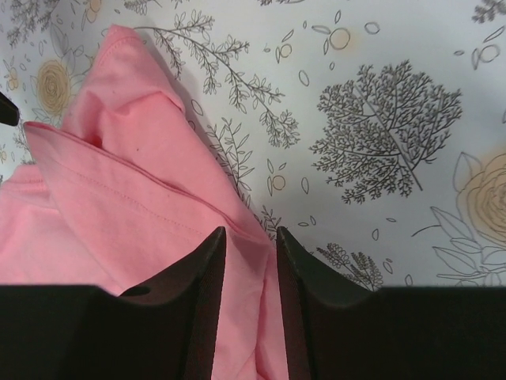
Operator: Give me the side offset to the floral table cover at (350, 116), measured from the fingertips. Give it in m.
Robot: 0.045 to the right
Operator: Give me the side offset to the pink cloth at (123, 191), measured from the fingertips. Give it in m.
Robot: 0.074 to the left
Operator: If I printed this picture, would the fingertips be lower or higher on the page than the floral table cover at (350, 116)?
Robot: lower
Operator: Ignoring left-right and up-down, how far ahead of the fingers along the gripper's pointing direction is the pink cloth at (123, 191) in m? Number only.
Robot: 0.035
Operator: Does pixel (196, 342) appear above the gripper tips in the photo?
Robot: no
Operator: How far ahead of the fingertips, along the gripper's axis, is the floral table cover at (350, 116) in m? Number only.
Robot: 0.036
